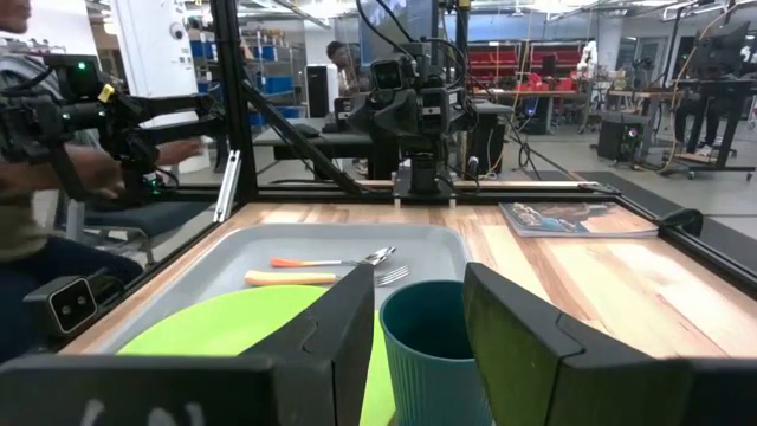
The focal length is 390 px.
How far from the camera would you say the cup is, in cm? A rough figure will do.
21 cm.
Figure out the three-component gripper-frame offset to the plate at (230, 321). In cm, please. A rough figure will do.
16 cm to the left, then 18 cm down, then 22 cm forward.
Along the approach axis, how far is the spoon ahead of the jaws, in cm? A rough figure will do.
38 cm.
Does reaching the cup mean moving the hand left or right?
Right.
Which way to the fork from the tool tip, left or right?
Left.
